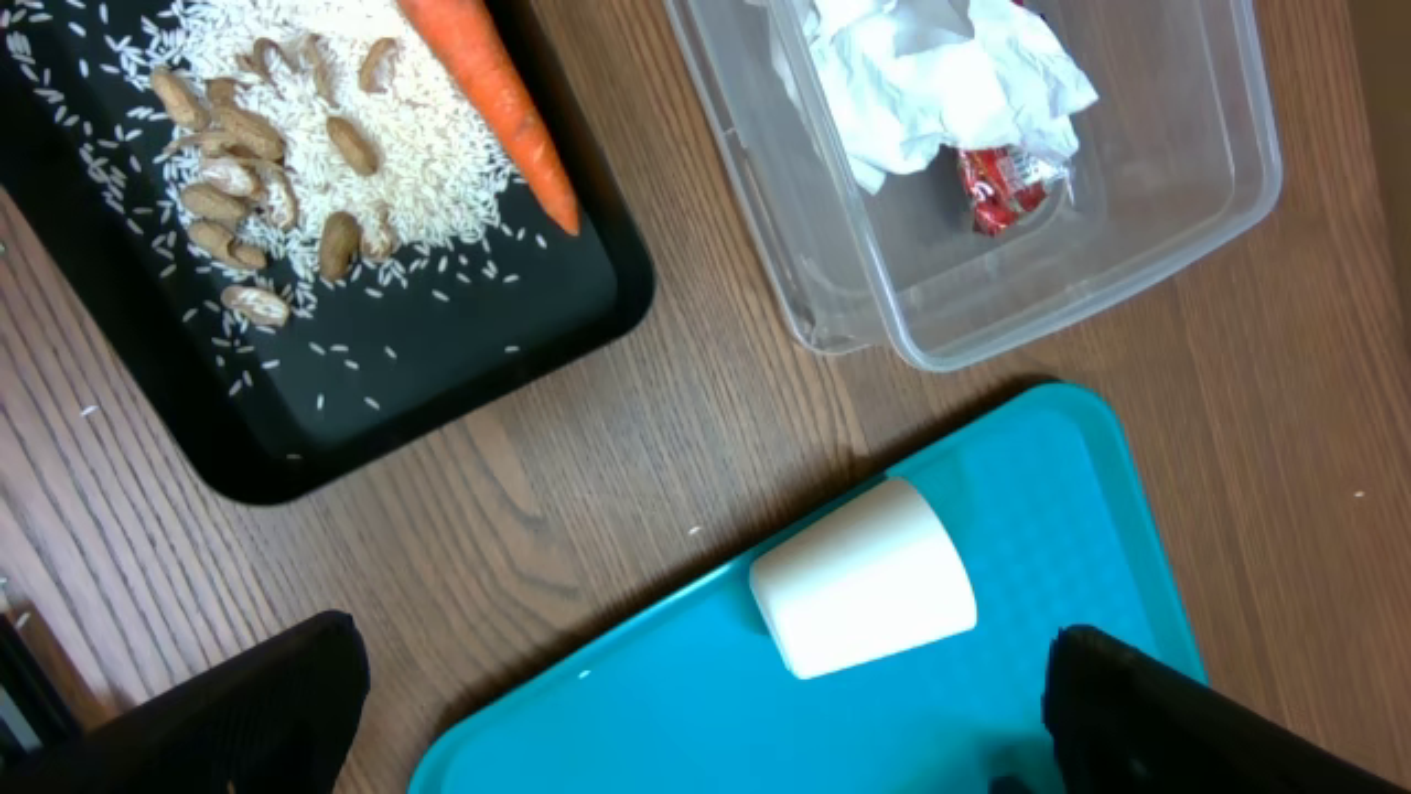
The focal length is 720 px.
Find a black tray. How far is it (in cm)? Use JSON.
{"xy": [481, 342], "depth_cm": 31.7}
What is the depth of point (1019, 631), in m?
0.409
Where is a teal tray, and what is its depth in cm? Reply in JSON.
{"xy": [673, 709], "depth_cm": 36.0}
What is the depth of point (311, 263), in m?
0.292
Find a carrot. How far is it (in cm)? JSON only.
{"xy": [477, 78], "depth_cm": 27.8}
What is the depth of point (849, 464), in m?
0.372
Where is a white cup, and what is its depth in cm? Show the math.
Location: (860, 585)
Endpoints: (769, 625), (953, 544)
Apparent size = √((953 − 769)² + (625 − 544)²) = 201 px
Real size ≈ 9.0 cm
Depth = focal length × real size ÷ apparent size = 720 × 9.0 ÷ 201 = 32.2 cm
